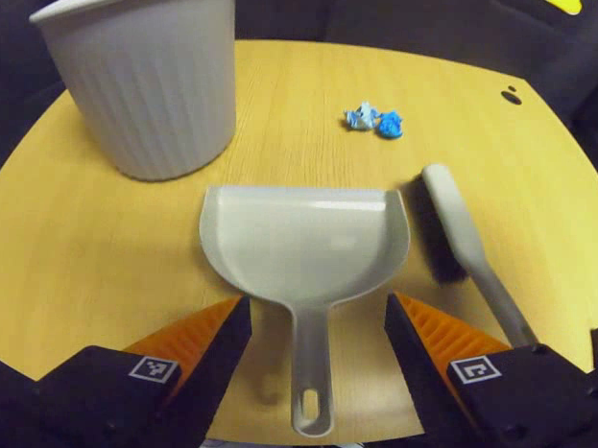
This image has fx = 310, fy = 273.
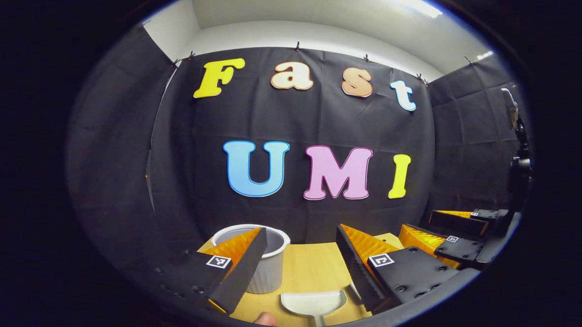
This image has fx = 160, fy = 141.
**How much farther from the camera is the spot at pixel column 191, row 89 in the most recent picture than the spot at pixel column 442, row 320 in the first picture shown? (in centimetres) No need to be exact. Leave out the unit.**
61

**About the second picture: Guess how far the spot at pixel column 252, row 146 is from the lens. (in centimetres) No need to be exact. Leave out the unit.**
74

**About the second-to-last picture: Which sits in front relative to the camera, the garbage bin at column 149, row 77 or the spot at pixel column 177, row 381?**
spot at pixel column 177, row 381

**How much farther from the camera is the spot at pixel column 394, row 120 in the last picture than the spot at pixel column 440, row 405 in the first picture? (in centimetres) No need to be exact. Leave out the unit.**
68

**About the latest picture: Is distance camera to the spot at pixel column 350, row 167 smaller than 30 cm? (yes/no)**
No

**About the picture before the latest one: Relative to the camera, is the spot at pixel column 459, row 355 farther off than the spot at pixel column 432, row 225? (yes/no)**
No

